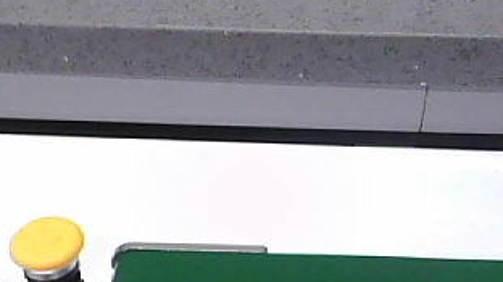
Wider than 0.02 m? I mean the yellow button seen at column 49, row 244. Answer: Yep.
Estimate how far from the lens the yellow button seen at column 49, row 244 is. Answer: Approx. 0.412 m.
